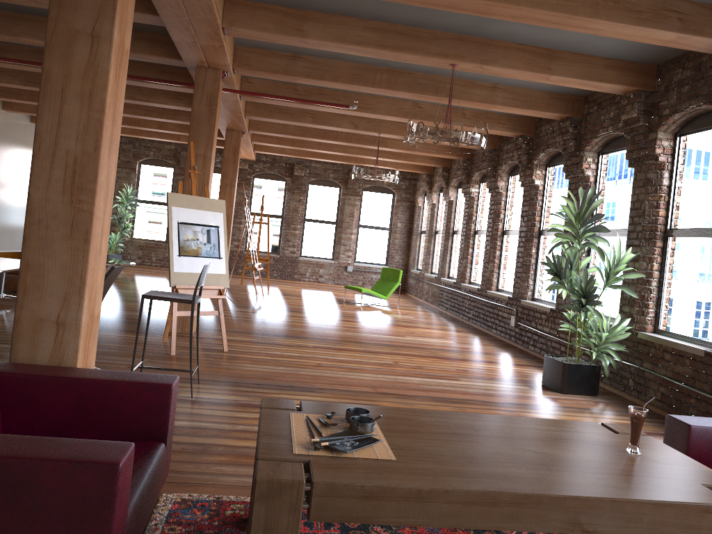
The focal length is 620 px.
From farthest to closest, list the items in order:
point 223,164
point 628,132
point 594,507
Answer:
point 223,164
point 628,132
point 594,507

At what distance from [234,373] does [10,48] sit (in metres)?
5.81

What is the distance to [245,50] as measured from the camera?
282 inches

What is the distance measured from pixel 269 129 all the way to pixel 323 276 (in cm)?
593

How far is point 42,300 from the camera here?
2.73m

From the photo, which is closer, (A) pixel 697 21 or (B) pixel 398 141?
(A) pixel 697 21

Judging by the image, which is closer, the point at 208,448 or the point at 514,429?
the point at 514,429

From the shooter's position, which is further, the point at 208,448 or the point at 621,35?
the point at 621,35

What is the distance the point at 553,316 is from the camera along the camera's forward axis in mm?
8037

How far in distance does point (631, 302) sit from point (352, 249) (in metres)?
10.8

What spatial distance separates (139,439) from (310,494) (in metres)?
1.05

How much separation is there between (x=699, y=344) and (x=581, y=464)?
392 cm

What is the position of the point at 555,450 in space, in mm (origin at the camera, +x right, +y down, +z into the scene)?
(779, 828, 2409)

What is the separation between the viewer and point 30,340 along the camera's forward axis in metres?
2.72

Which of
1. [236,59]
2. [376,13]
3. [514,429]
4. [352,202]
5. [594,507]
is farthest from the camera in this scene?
[352,202]

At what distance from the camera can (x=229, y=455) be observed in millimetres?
3470

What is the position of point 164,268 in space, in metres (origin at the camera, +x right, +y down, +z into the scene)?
(-4.98, 0.78, 16.01)

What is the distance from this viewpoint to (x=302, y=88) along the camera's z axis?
8.71 meters

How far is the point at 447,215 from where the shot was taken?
533 inches

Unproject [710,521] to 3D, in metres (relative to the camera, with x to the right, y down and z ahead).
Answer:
(1.16, 0.93, 2.02)

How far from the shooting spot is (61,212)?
2738mm

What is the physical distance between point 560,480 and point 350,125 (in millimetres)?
8674

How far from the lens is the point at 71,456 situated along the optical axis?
67.6 inches
